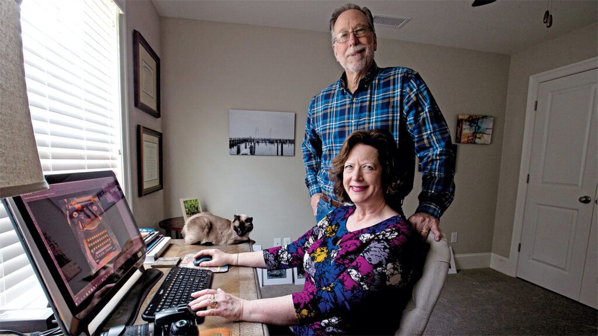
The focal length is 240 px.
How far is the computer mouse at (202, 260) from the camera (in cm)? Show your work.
Edge pixels: (193, 264), (210, 256)
Physical size ≈ 8.9 cm
Size in the image = √((210 − 193)² + (264 − 256)²) = 19 px
Depth = focal length × physical size / size in the image = 240 × 8.9 / 19 = 112.4 cm
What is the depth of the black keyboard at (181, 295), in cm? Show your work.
Edge pixels: (141, 317), (210, 270)
Physical size ≈ 30.1 cm
Size in the image = √((210 − 141)² + (317 − 270)²) = 83 px
Depth = focal length × physical size / size in the image = 240 × 30.1 / 83 = 87.0 cm
